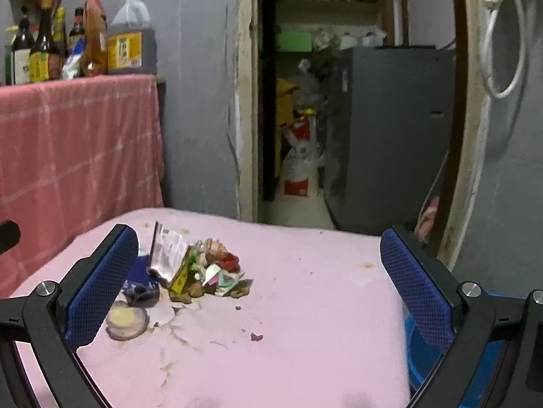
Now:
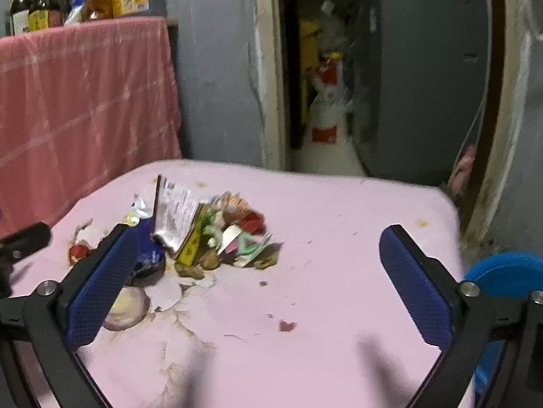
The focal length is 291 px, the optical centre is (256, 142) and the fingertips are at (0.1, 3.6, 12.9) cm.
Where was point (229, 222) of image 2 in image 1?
[211, 261]
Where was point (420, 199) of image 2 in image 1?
[370, 248]
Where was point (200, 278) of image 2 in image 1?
[189, 303]
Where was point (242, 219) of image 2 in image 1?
[221, 260]
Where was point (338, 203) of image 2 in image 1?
[299, 249]
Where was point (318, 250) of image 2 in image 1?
[284, 285]
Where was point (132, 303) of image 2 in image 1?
[135, 319]
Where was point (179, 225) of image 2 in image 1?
[172, 262]
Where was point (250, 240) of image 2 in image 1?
[227, 276]
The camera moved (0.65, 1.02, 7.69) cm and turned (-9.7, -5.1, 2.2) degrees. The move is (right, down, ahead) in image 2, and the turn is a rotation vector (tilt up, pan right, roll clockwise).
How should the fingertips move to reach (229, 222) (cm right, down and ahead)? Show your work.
In image 1: (211, 261)
Lens distortion: too large to triangulate
Estimated depth ≈ 27.9 cm
Right of the camera ≈ -2.6 cm
Down from the camera ≈ 7.9 cm
From the fingertips = (right, down, depth) − fingertips = (-2.6, 7.9, 27.9) − (0.1, 3.6, 12.9) = (-2.7, 4.3, 15.0) cm
Between the fingers? no
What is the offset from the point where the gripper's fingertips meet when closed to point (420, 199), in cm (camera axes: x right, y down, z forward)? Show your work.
In image 1: (370, 248)
Lens distortion: too large to triangulate
Estimated depth ≈ 29.1 cm
Right of the camera ≈ 18.8 cm
Down from the camera ≈ 6.6 cm
From the fingertips = (right, down, depth) − fingertips = (18.8, 6.6, 29.1) − (0.1, 3.6, 12.9) = (18.7, 3.0, 16.2) cm
Between the fingers? no
